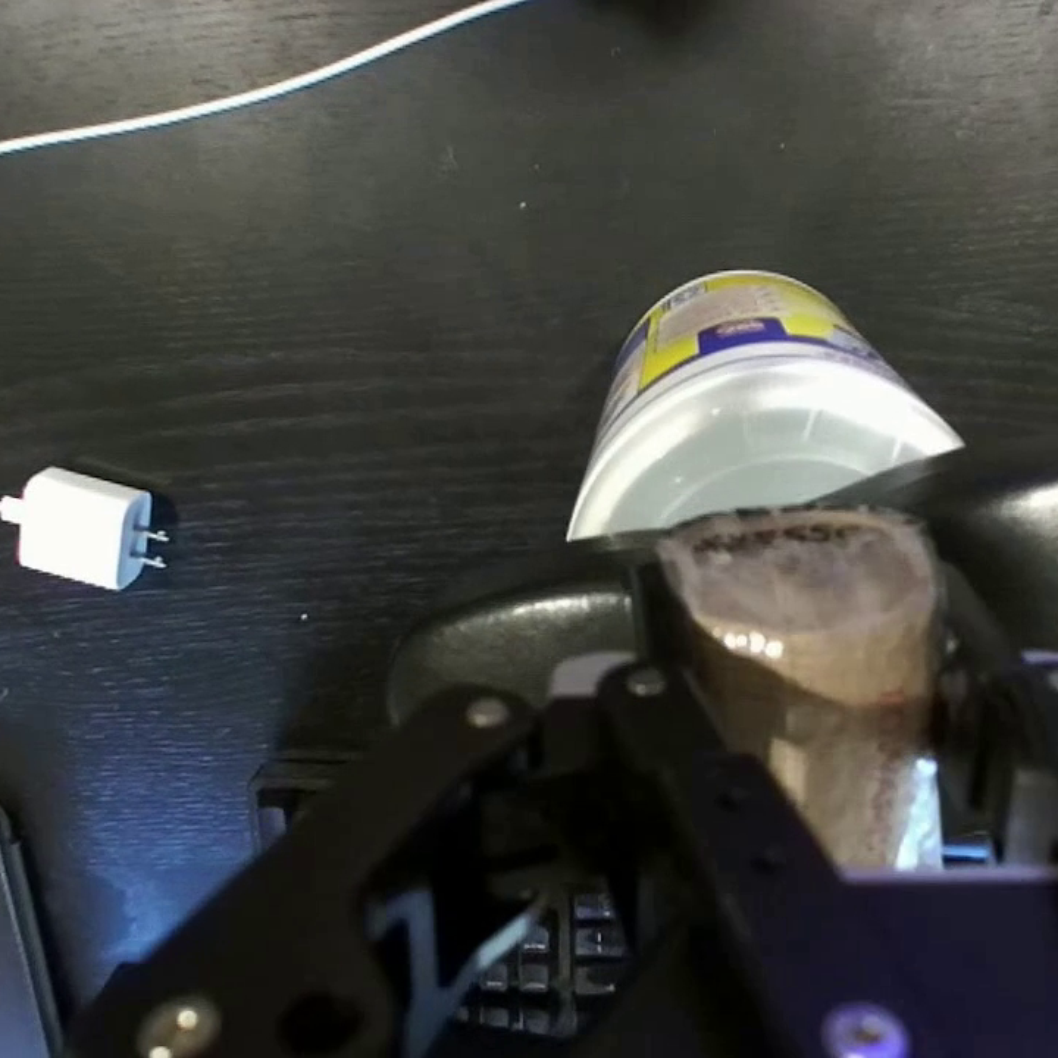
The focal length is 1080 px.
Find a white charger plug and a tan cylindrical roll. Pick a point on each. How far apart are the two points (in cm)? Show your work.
White charger plug: pixel (78, 516), depth ≈ 45.5 cm
Tan cylindrical roll: pixel (804, 585), depth ≈ 14.7 cm
Gap across the image ≈ 25.0 cm
Depth gap = 45.5 - 14.7 = 30.8 cm
Straight-line distance = √(gap across the image² + depth gap²) = √(25.0² + 30.8²) = 39.7 cm
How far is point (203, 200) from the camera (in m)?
0.433
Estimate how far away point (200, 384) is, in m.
0.459
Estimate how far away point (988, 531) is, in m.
0.195
